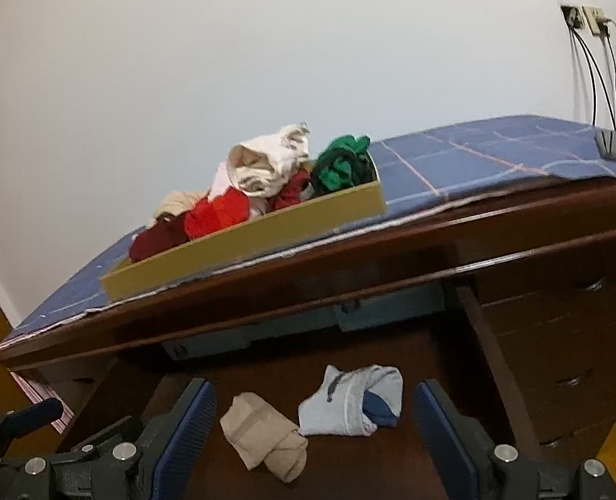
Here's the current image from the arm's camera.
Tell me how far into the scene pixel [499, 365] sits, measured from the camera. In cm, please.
17.7 centimetres

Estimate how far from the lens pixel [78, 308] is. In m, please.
0.375 metres

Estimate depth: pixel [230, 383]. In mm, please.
371 millimetres

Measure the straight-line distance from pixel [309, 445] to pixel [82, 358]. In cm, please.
36.5 centimetres

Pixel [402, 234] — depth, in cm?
23.9 centimetres

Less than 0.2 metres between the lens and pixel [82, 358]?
Nope

